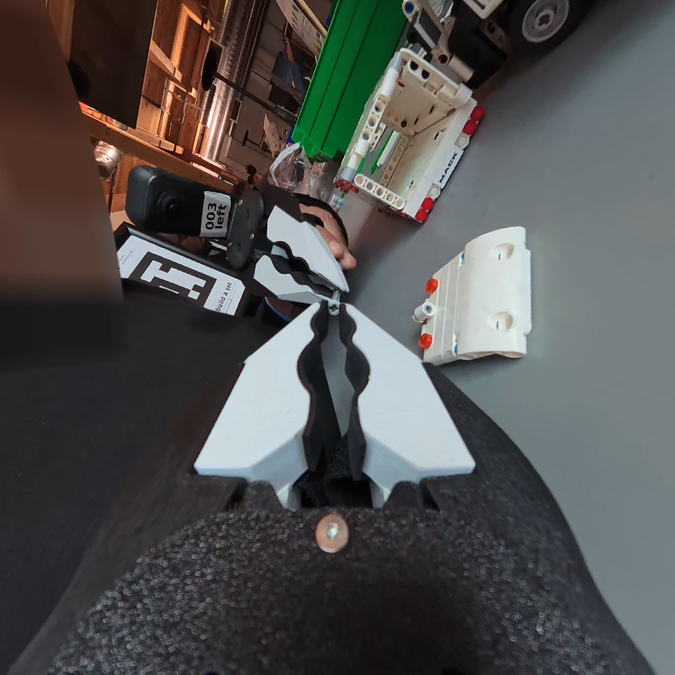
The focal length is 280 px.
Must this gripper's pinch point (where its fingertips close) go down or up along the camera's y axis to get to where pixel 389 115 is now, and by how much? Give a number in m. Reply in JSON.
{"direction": "up", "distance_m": 0.175}

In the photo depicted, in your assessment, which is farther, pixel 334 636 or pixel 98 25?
pixel 98 25

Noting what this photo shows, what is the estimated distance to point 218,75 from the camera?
131.21 inches

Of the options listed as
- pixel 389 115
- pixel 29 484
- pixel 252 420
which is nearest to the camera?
pixel 252 420

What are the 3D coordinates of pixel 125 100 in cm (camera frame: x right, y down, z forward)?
(-224.8, -251.3, 300.1)

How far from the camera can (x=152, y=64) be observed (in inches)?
172.59

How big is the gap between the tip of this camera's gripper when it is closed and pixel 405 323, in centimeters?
5.6

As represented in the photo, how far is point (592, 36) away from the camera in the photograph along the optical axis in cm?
12.5

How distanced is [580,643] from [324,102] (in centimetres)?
59.2

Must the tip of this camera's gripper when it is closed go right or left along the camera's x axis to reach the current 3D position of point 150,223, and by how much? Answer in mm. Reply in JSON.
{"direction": "left", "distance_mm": 139}

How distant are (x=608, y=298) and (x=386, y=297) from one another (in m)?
0.140

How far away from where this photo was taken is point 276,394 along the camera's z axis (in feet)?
0.272

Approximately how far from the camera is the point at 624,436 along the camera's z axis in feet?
0.249

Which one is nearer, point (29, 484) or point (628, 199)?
point (628, 199)

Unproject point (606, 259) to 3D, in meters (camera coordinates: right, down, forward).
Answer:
(0.088, -0.025, 0.093)

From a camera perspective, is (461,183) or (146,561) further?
(461,183)

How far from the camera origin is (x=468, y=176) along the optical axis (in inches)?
6.85

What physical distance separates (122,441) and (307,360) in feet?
0.559

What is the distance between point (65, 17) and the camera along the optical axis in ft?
8.592

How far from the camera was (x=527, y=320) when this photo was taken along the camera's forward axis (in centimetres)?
10.7

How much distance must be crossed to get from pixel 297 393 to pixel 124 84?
14.708 ft

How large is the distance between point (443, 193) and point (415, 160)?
1.84 inches

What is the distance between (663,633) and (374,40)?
0.636 meters

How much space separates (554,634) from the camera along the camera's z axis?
1.54 inches

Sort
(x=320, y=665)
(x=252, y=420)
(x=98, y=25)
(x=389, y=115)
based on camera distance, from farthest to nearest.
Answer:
(x=98, y=25) → (x=389, y=115) → (x=252, y=420) → (x=320, y=665)

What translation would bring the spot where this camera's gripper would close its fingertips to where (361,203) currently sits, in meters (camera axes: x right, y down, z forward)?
(0.031, -0.153, 0.203)

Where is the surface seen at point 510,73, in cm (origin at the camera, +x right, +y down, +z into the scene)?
(10.3, -15.8, 16.9)
